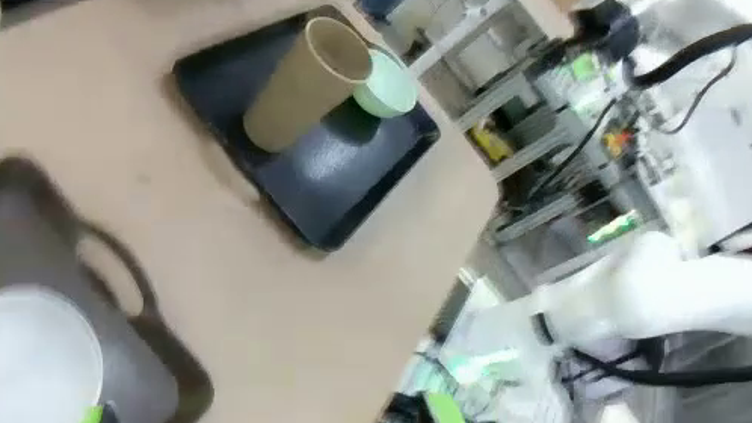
<question>How long is the cup at x=322, y=70 (m)? Just the number.</question>
<answer>0.171</answer>
<question>Would the cup at x=322, y=70 make it through a 0.1 m-wide passage? Answer yes or no.</question>
<answer>yes</answer>
<question>how far is the brown tray at x=6, y=228 from the cup at x=322, y=70 in real life
In m, please. Just the number.</question>
<answer>0.332</answer>
<question>Camera-to-brown tray at x=6, y=228 range (m)? Just the number.</question>
<answer>0.430</answer>
